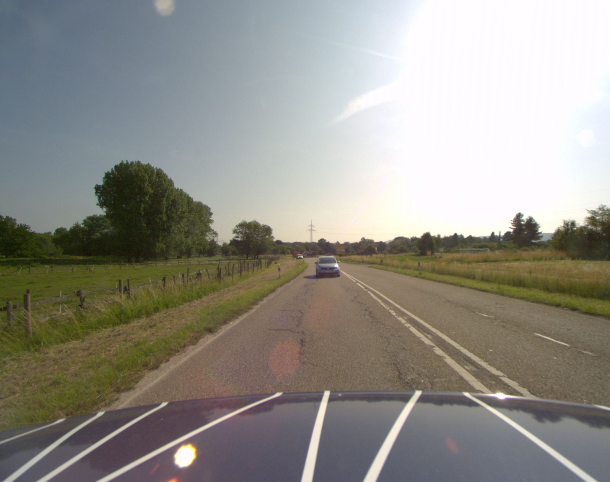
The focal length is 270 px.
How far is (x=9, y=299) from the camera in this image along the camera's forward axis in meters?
20.9

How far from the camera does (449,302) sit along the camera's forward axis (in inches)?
338

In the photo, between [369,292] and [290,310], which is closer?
[290,310]

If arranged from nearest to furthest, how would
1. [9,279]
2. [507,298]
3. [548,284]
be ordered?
[507,298]
[548,284]
[9,279]

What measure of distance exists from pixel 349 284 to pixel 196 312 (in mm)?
8794

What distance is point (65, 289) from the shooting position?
27.3m

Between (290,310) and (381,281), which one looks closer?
(290,310)

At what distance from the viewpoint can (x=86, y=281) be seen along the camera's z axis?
116 ft

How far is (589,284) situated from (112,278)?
46633 mm

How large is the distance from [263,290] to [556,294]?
39.4 ft

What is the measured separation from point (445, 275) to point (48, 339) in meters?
18.4

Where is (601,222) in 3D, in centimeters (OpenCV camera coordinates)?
(3087, -197, 2564)

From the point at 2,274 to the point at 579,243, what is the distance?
79.2m

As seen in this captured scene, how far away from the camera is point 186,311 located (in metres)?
10.5

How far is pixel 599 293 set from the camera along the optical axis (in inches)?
288

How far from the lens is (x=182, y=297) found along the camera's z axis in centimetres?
1302

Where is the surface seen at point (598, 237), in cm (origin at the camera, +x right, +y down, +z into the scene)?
(3122, -39, 2615)

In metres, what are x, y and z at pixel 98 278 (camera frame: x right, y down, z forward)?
(-28.28, 5.26, 39.77)

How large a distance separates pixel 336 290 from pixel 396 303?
168 inches

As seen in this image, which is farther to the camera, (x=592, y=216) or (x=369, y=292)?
(x=592, y=216)

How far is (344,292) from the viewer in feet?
38.3

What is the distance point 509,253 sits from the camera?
98.6 ft

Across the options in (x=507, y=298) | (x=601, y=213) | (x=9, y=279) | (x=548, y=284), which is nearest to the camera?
(x=507, y=298)
